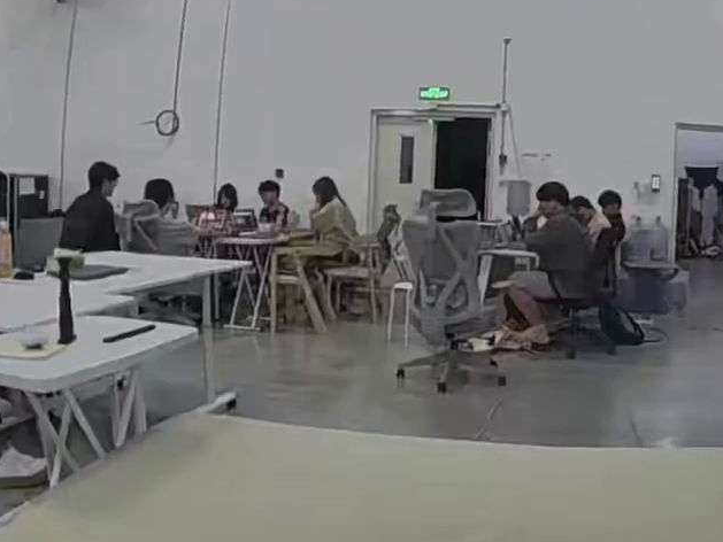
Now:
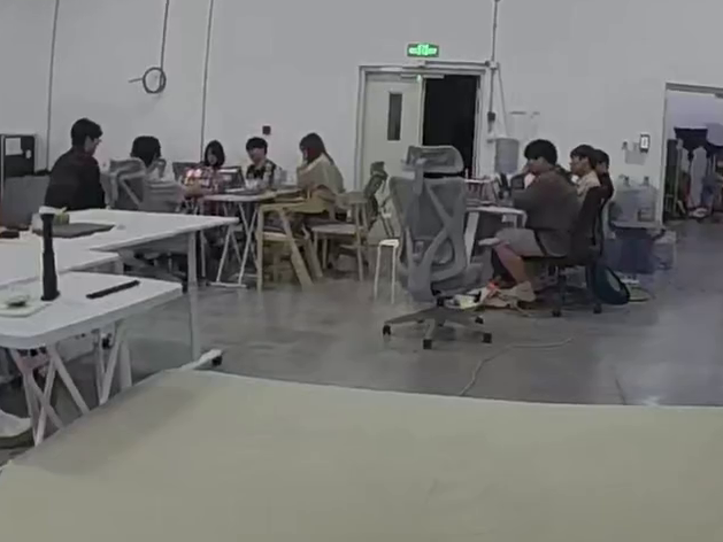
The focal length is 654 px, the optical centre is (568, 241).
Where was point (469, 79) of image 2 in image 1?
[480, 122]
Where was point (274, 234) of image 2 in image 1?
[287, 277]
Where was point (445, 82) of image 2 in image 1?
[456, 124]
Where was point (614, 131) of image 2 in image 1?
[625, 171]
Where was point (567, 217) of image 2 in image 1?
[580, 259]
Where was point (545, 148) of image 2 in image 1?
[557, 190]
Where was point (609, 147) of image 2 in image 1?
[621, 188]
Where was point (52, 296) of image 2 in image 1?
[68, 340]
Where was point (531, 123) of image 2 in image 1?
[543, 165]
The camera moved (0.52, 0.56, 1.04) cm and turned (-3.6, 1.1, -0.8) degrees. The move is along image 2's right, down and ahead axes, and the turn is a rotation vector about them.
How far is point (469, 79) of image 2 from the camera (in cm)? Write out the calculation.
Same point in image 1: (480, 122)
Lens distortion: small
Without the rotation = (480, 122) rotated by (3.6, -1.1, 0.8) degrees = (468, 77)
Parallax in y = 77 - 79 = -2 px, too small to triangulate
Depth ≈ 725.8 cm
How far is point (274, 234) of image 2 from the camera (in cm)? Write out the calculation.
Same point in image 1: (287, 277)
Lens distortion: too large to triangulate
Depth ≈ 484.1 cm
